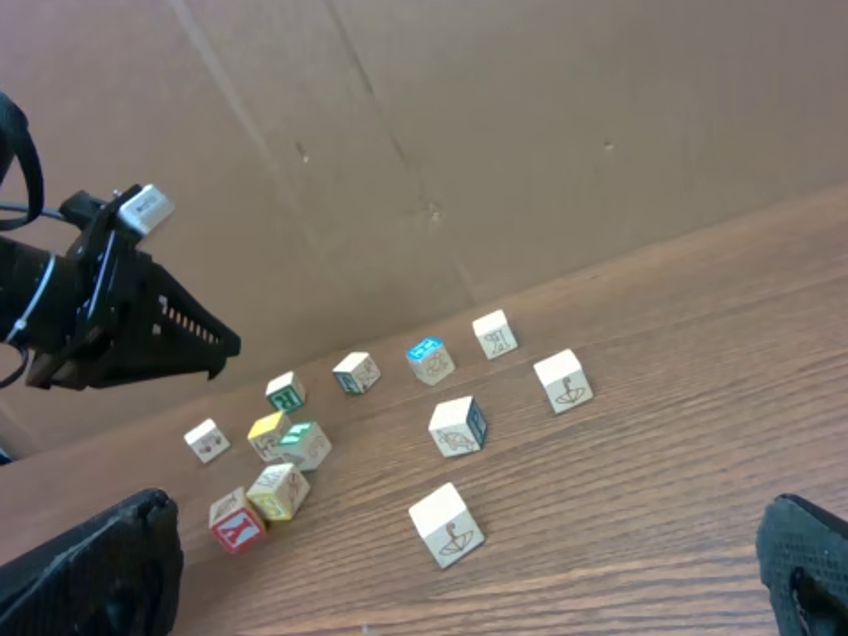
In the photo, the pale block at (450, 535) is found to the left of the gripper.
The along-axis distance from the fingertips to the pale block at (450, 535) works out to 17.7 centimetres.
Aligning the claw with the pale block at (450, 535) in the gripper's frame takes 2.0 centimetres left and 18.4 centimetres down.
